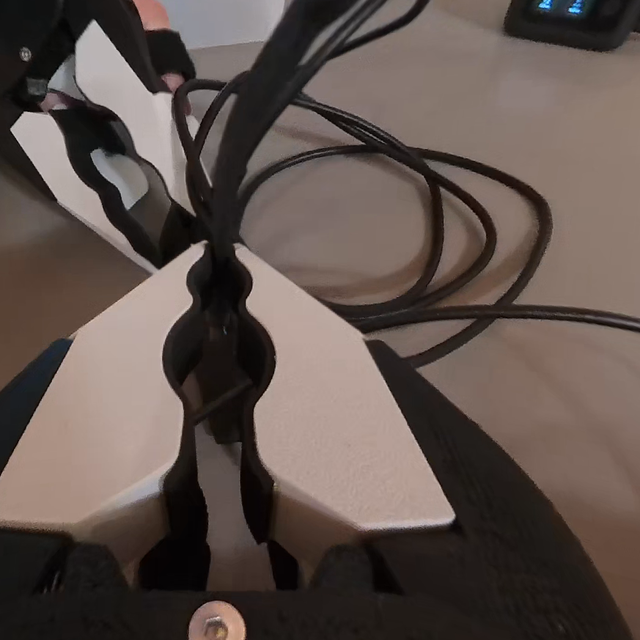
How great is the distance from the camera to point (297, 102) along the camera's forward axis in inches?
11.84

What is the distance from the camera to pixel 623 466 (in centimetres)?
20.5

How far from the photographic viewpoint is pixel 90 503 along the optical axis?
0.207 ft

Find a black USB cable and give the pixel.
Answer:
(270, 98)

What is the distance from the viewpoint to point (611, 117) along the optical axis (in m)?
0.324

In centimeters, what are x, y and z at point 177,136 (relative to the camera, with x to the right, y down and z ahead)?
(-6.1, -7.8, 19.7)

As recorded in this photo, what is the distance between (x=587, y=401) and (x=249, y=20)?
32.6 cm

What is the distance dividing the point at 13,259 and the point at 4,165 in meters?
0.087

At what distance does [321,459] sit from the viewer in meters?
0.075

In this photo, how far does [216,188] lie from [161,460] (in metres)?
0.067

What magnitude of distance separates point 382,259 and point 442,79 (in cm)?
16.9

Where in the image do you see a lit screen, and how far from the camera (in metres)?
[568, 3], 0.348 metres

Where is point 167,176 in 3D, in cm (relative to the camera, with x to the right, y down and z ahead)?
(-6.6, -6.2, 19.8)

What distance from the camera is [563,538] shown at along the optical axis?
0.072m

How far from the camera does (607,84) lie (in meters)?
0.344

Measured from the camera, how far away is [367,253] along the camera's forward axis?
0.253 metres

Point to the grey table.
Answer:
(587,213)
